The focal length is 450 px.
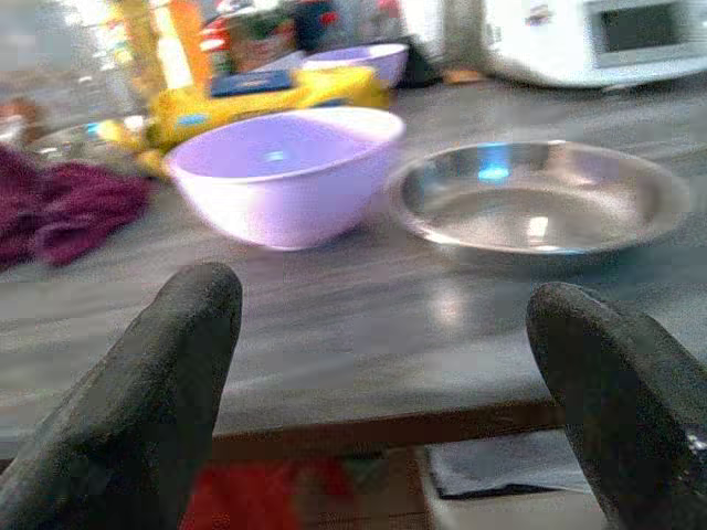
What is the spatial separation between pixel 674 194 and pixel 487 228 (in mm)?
95

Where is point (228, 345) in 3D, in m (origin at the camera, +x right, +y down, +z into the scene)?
(-0.026, 0.017, 0.092)

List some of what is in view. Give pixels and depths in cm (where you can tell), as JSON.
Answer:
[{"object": "lilac bowl", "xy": [281, 170]}, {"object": "steel dish", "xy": [542, 198], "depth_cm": 27.8}]

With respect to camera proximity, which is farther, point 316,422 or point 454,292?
point 454,292

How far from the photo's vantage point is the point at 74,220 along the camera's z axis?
0.320 m

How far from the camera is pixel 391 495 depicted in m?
0.862

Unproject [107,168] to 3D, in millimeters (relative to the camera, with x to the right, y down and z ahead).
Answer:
(-218, -85, 393)

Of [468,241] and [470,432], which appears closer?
[470,432]

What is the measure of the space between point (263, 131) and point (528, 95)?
0.359 metres

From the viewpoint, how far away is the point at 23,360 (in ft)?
0.729

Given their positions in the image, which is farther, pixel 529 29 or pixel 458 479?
pixel 458 479

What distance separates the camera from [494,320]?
20.4 cm

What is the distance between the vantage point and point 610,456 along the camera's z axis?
73 millimetres

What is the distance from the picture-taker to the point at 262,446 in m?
0.187

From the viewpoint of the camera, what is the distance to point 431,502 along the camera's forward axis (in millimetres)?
639

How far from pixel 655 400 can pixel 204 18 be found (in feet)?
2.216

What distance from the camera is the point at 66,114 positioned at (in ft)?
2.225

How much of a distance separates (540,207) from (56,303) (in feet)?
0.969
